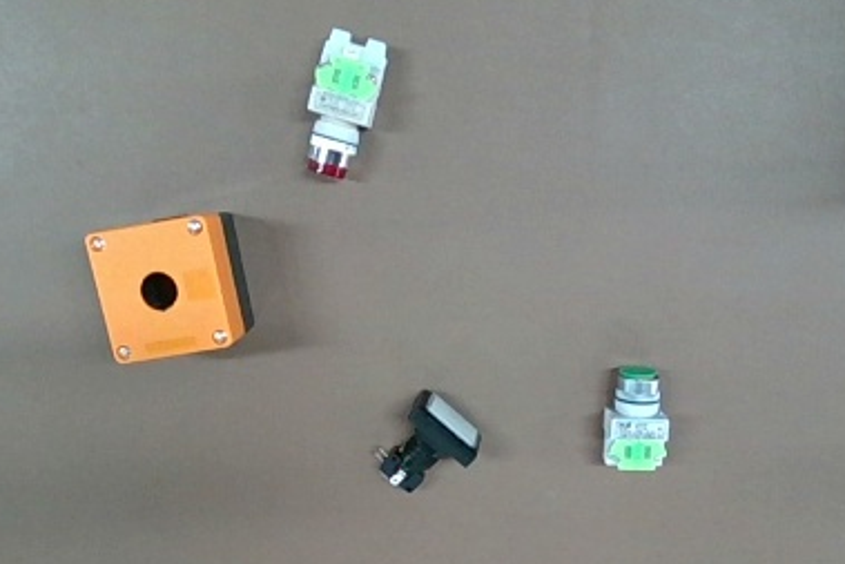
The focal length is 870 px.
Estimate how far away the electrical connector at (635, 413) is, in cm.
56.3
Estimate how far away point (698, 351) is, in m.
0.569
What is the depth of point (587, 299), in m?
0.562
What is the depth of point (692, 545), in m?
0.602
